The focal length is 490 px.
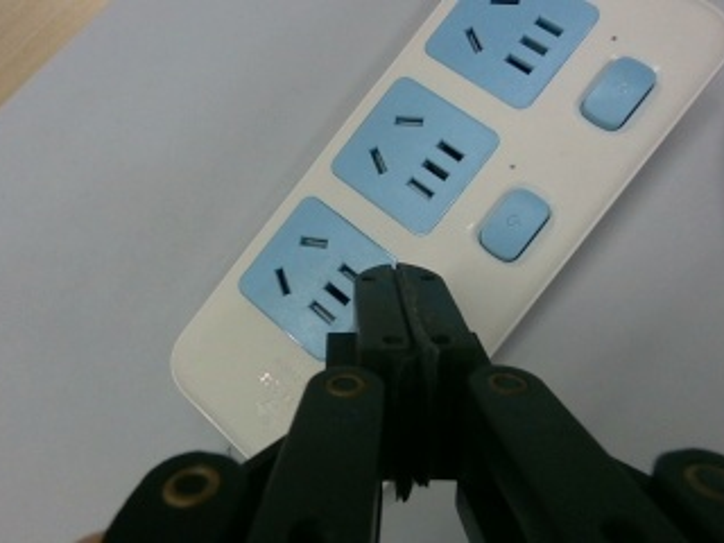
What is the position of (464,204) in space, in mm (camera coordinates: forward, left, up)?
(129, -27, 17)

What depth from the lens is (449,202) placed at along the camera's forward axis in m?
0.130

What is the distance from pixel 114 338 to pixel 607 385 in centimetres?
16.7

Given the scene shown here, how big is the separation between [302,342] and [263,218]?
0.059m

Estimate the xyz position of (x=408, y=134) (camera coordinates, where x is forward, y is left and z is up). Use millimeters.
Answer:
(135, -13, 38)

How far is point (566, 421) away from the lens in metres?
0.063

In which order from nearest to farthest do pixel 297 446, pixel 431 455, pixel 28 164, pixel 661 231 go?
pixel 297 446
pixel 431 455
pixel 661 231
pixel 28 164

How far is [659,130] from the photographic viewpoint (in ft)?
0.402

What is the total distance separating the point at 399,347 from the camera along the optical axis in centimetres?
7.9

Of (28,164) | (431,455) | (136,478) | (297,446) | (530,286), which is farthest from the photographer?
(28,164)

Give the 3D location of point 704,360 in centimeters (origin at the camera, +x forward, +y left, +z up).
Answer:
(14.0, -9.7, -2.5)

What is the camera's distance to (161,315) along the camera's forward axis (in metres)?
0.176

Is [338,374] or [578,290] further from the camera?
[578,290]

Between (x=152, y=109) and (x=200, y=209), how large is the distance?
48mm

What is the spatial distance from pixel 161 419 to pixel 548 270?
0.446 feet

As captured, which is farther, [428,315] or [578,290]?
[578,290]

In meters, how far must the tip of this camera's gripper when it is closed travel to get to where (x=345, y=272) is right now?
0.025

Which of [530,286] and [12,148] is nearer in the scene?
[530,286]

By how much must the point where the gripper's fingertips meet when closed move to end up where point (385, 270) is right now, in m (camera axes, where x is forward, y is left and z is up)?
(0.014, 0.002, 0.008)

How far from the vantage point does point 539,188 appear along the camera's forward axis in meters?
0.126

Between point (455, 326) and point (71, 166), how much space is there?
0.181 meters

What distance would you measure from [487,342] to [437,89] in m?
0.070

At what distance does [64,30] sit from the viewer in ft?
0.765

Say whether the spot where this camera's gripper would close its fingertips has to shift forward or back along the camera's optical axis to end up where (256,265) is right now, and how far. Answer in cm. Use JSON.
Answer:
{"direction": "forward", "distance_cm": 2.5}

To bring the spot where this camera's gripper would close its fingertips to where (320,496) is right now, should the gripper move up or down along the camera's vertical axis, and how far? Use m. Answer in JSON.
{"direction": "down", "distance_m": 0.016}

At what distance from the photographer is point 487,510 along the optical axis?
68mm

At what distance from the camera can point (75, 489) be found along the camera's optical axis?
173 millimetres
